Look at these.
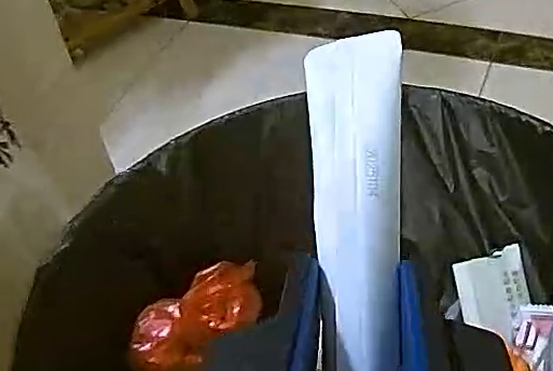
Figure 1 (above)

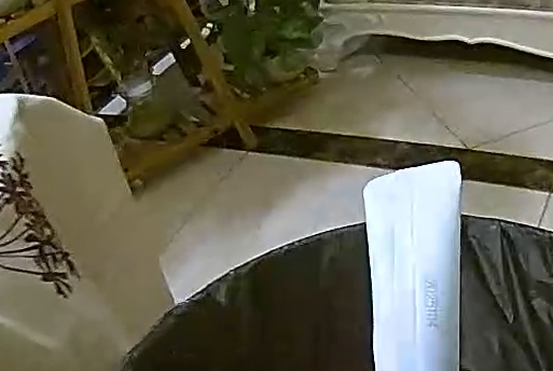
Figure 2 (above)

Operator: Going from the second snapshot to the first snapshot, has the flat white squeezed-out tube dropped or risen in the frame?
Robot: Risen
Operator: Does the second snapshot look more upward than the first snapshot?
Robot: Yes
